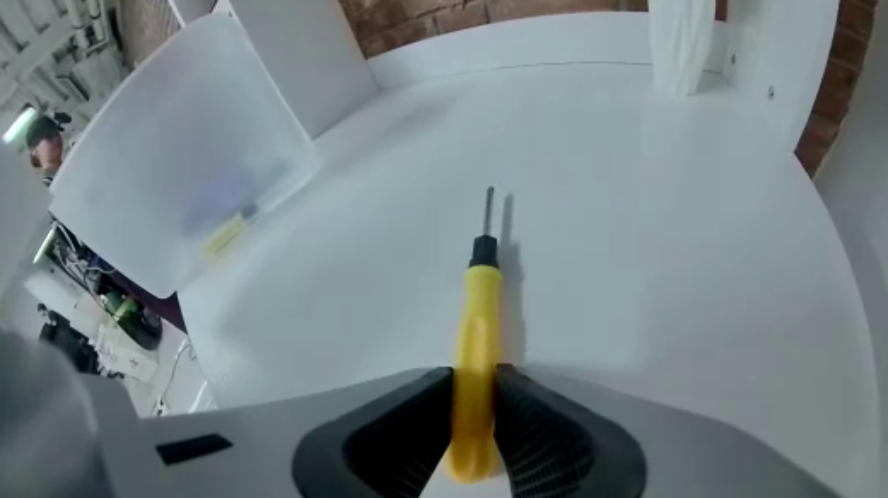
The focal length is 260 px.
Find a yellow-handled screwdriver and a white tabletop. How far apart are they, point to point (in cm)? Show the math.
Yellow-handled screwdriver: pixel (479, 312), depth ≈ 12.1 cm
White tabletop: pixel (678, 261), depth ≈ 12.3 cm
Difference across the image ≈ 11.4 cm
Depth difference = 12.3 − 12.1 = 0.2 cm
Total distance = √(difference across the image² + depth difference²) = √(11.4² + 0.2²) = 11.4 cm
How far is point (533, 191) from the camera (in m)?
0.186
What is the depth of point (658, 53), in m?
0.220
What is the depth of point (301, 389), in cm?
12.9
